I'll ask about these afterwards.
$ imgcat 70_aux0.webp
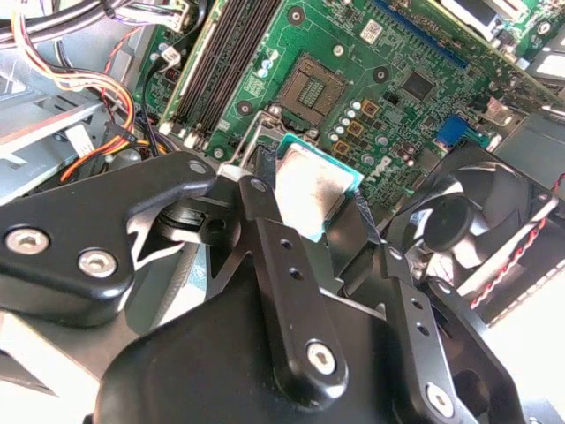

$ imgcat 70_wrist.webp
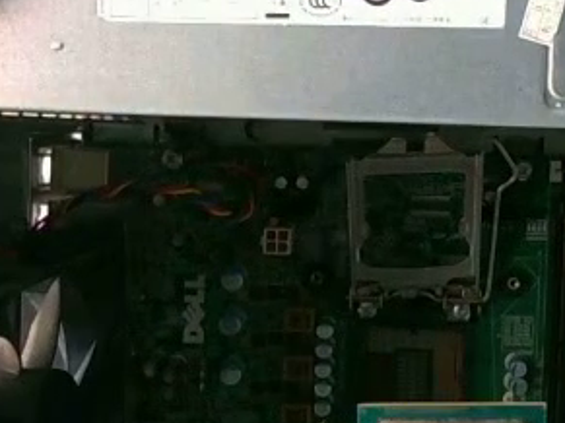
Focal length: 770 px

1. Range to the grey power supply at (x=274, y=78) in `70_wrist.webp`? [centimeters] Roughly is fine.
15
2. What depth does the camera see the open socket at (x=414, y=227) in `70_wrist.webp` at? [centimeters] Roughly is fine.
28
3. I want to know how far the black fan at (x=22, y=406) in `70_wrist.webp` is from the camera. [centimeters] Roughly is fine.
20
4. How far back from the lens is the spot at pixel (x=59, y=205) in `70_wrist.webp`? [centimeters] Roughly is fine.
28
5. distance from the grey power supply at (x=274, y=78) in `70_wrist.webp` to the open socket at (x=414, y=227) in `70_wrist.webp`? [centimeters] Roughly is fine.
14
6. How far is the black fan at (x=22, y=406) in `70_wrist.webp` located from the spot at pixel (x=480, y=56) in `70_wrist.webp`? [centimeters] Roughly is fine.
14
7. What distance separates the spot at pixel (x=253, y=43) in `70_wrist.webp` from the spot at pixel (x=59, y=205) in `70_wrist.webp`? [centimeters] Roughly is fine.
15
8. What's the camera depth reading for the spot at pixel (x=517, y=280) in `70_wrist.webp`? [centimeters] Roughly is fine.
29
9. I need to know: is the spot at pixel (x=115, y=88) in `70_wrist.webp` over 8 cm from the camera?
Yes.
